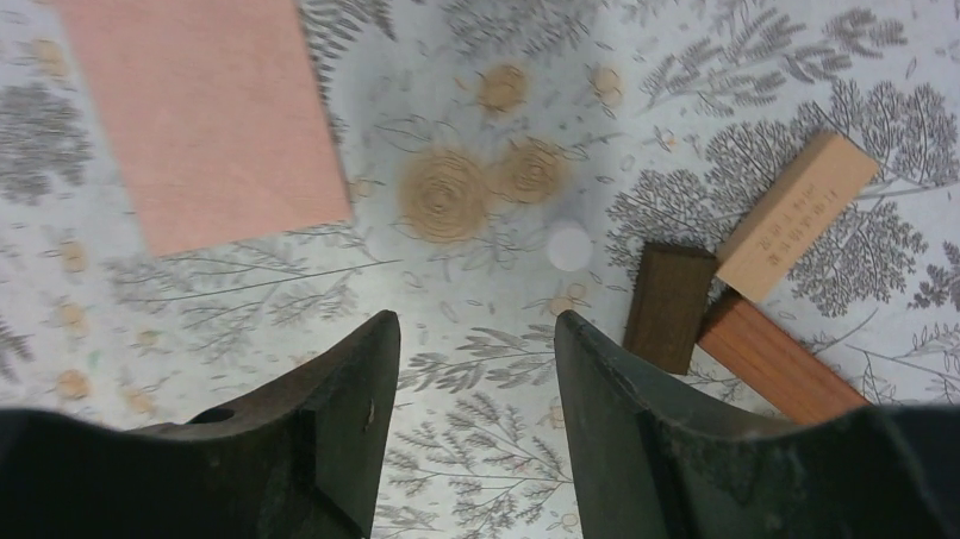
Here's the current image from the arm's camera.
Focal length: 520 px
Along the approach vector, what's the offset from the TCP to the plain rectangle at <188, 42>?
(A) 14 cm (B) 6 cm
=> A
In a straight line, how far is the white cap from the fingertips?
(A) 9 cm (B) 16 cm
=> A
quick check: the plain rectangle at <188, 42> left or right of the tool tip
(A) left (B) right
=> A
